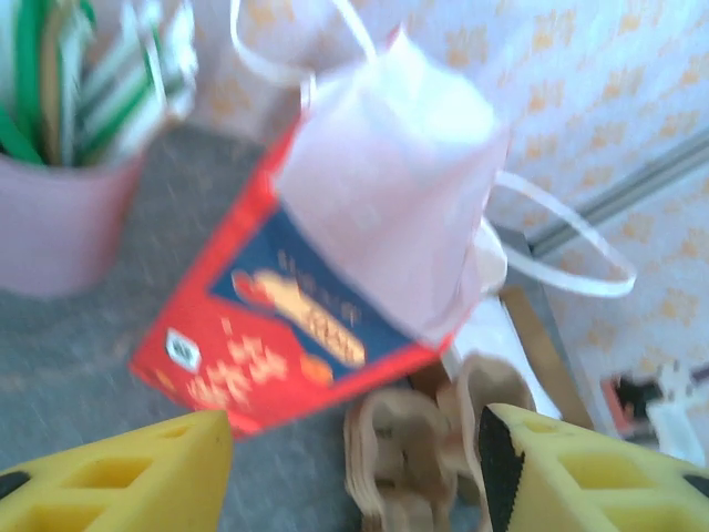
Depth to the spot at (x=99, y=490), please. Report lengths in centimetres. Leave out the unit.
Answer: 6.1
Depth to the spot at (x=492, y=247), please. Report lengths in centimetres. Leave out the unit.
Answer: 40.2
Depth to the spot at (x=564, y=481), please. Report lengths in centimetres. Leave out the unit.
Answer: 6.0
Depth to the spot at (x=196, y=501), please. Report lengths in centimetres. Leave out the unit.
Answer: 7.6
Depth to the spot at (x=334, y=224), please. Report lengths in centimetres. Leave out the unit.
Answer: 17.7
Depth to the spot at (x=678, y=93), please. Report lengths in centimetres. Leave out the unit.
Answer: 56.8
